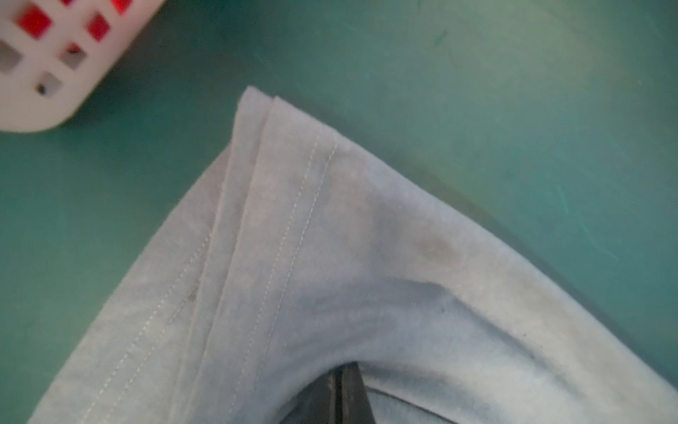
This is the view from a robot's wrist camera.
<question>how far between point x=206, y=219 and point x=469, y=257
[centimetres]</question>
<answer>11.0</answer>
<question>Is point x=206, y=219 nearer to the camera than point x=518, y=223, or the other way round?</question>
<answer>point x=206, y=219</answer>
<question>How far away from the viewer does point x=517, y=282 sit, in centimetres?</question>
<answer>10.7</answer>
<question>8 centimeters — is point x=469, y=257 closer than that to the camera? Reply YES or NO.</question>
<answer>NO</answer>
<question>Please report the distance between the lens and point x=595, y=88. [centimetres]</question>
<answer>12.4</answer>
